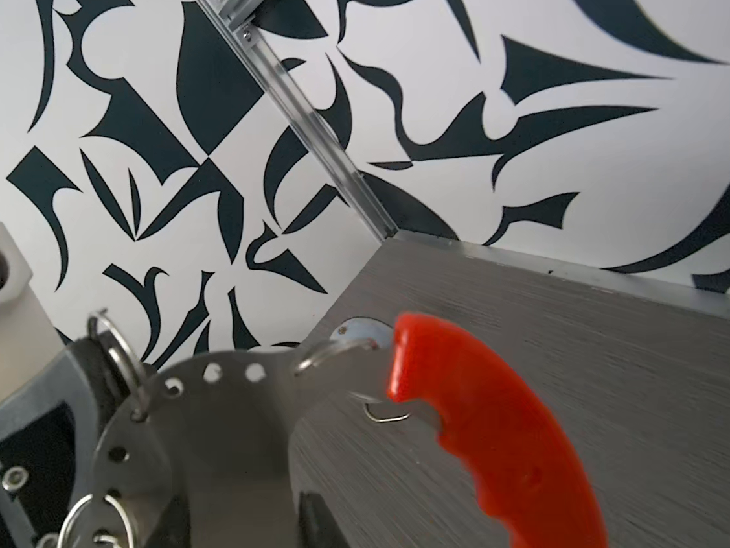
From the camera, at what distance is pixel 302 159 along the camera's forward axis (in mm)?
709

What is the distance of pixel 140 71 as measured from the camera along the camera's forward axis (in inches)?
21.37

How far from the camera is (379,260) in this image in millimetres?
721

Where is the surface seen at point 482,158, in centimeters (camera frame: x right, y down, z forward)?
(11.9, -11.8, 52.1)

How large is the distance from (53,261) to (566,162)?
615 mm

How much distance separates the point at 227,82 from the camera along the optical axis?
615 mm

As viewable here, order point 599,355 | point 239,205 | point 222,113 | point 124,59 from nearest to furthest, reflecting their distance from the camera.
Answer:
point 599,355
point 124,59
point 222,113
point 239,205

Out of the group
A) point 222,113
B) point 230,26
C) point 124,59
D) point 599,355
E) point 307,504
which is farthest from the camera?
point 222,113

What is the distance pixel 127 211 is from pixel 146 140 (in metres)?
0.101

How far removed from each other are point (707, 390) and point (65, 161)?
686 millimetres

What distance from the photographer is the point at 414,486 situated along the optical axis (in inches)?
17.72

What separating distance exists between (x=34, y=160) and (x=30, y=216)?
71 millimetres

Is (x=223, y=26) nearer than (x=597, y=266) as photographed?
No

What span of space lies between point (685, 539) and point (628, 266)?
0.239 metres

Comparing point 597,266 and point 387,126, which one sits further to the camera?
point 387,126

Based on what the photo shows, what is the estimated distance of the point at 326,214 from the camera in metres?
0.754

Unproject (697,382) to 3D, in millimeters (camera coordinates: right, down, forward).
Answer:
(233, 74, 401)

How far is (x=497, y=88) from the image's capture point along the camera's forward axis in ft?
1.440

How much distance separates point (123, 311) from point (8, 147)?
0.263 m

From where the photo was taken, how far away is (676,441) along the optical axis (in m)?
0.380

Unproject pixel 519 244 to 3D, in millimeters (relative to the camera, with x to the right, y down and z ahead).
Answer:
(177, -35, 603)

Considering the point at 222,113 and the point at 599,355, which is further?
the point at 222,113

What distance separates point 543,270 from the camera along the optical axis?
57.1cm
